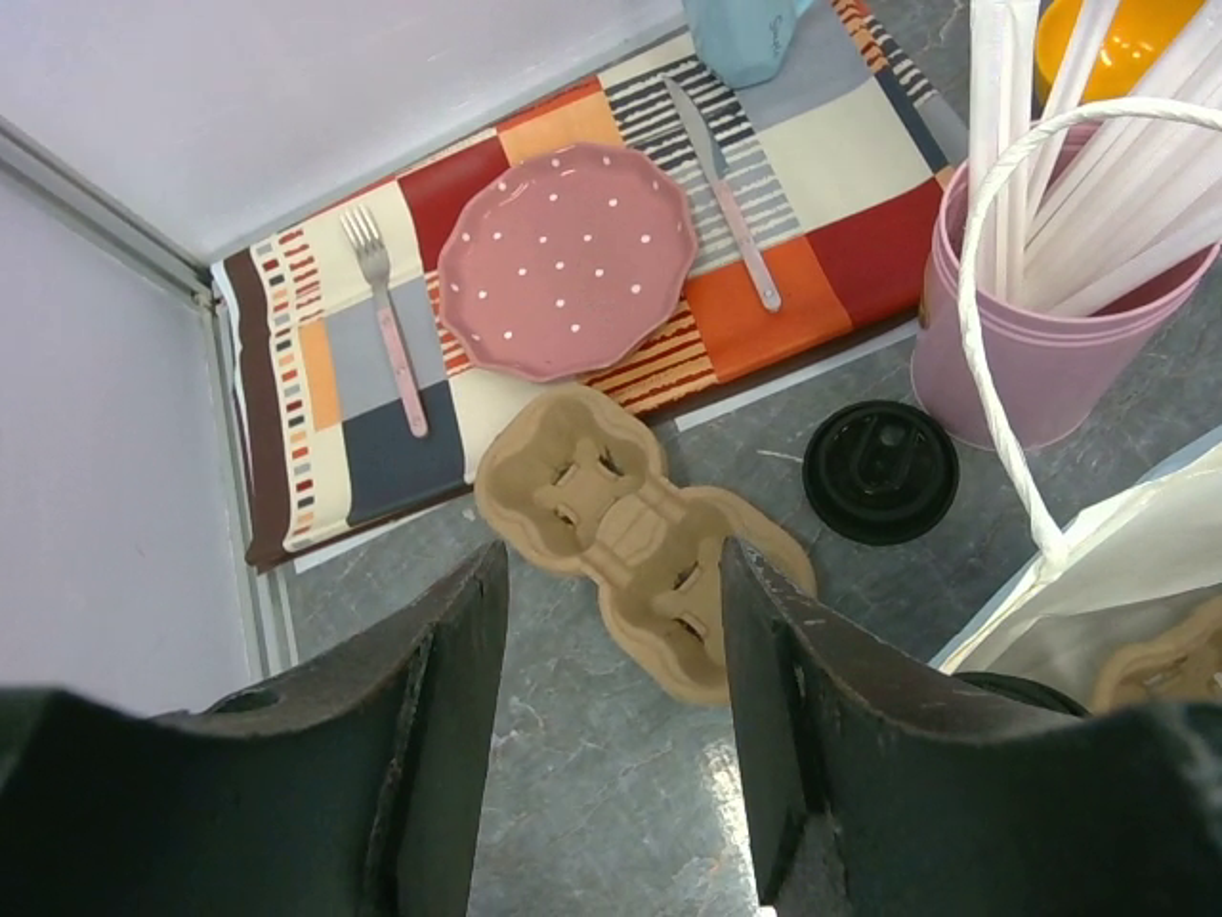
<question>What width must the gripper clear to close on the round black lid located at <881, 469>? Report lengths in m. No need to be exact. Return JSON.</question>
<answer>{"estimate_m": 0.09}</answer>
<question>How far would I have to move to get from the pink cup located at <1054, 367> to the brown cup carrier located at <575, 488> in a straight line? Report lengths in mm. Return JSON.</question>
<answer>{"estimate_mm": 278}</answer>
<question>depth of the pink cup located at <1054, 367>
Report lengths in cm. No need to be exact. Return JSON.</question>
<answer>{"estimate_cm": 34}</answer>
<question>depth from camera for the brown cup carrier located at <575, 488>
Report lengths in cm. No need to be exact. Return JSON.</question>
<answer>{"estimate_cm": 49}</answer>
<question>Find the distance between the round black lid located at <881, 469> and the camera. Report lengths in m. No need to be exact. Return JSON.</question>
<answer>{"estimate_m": 0.44}</answer>
